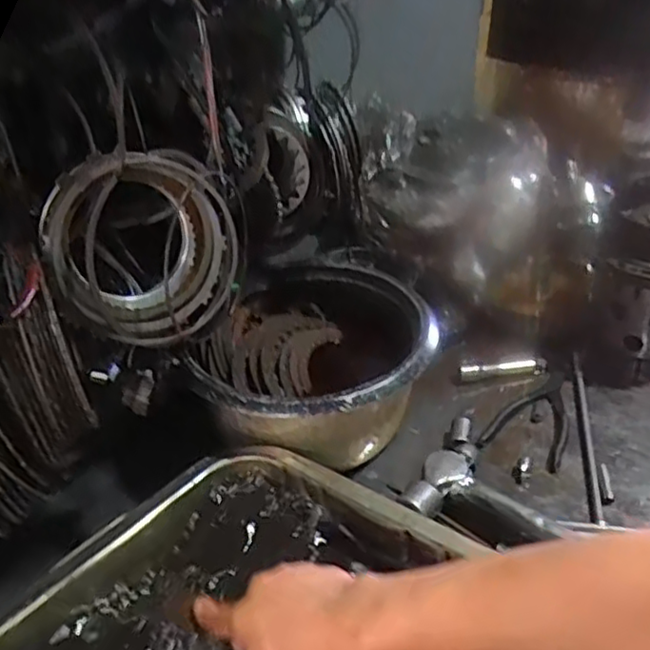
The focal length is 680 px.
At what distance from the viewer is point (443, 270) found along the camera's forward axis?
1006 mm

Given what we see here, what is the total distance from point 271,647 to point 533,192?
69.2 centimetres

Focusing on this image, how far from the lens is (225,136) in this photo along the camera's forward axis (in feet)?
2.08

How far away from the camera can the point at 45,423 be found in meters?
0.52

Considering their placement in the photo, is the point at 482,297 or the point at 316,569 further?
the point at 482,297

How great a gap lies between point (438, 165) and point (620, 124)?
1.649 feet

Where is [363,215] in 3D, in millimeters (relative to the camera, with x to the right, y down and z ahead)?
(59, -169, 1052)

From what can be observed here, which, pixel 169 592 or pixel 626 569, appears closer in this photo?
pixel 626 569

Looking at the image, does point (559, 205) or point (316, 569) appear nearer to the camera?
point (316, 569)

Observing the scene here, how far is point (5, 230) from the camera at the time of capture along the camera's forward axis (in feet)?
1.79

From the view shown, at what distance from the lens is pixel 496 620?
1.328ft

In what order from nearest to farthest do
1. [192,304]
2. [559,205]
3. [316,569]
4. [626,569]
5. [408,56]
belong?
[626,569] < [316,569] < [192,304] < [559,205] < [408,56]

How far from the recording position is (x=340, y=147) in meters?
0.78

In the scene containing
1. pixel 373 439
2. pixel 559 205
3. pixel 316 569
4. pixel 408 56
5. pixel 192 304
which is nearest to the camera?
pixel 316 569

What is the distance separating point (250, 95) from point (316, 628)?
0.57 metres

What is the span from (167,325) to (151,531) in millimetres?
226

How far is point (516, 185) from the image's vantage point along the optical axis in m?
0.93

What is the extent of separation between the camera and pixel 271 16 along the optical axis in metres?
0.74

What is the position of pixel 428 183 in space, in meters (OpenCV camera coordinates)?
(0.148, -0.201, 0.966)

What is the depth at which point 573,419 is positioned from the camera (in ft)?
2.67

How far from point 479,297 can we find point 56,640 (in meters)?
0.69

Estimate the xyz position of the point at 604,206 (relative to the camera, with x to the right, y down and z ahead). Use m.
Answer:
(0.420, -0.179, 1.012)

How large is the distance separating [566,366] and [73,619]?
0.65 m
